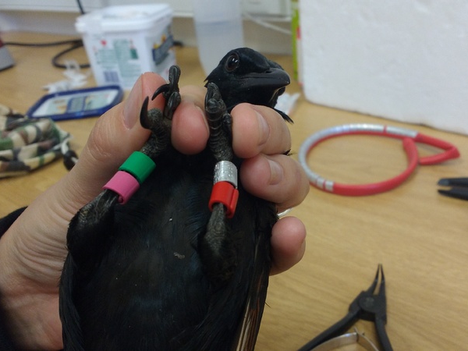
> What is the Euclidean distance between the white plastic container seen at 128,42 and the container lid seen at 122,18 in millimeters? Tell me briefly.
Around 41 mm, point to point.
> What's farther from the viewpoint: the white plastic container or the spot at pixel 280,297? Tell me briefly.
I'd go with the white plastic container.
> Given the container lid and the spot at pixel 139,221, return the one closer to the camera. Tell me briefly.
That's the spot at pixel 139,221.
> Next, the distance between the spot at pixel 280,297 and the spot at pixel 387,33. Answer in millimeters. Tell me briefly.
357 mm or so.
> Please report the distance between the lens and the spot at pixel 337,101. Answer in millimeters. Tell me briefly.
About 853 mm.
> Judging from the image, how far is the spot at pixel 337,101 from the spot at pixel 139,221 in millimeters? Tell me briefly.
It's about 461 mm.
> what is distance of the spot at pixel 387,33 to the camera
Answer in millimeters. Tell me briefly.
768 mm, roughly.
